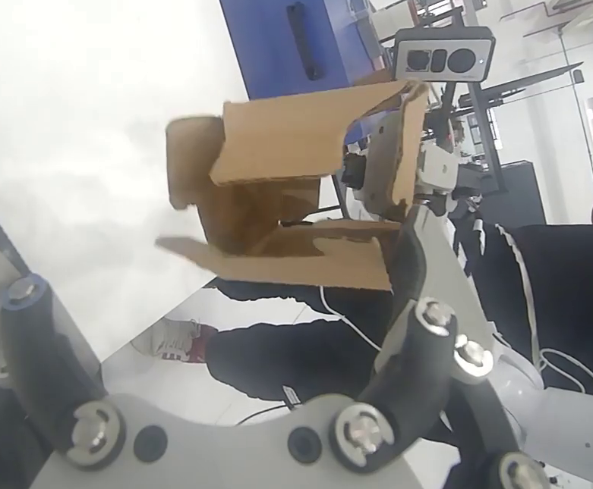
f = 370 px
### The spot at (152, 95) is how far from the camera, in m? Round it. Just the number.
0.40

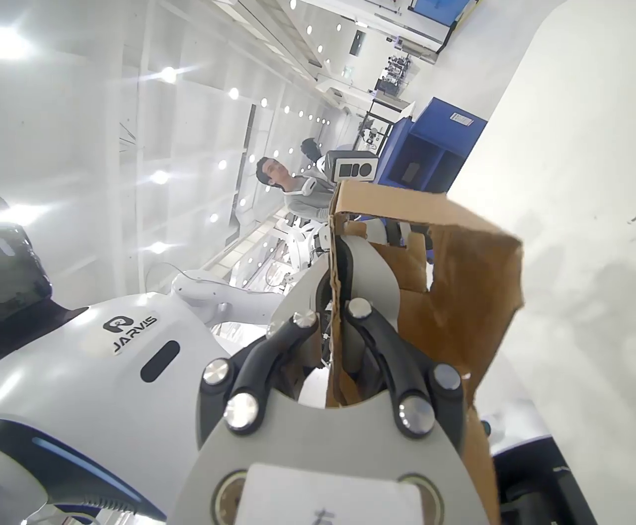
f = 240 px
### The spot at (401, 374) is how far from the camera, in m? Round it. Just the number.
0.07

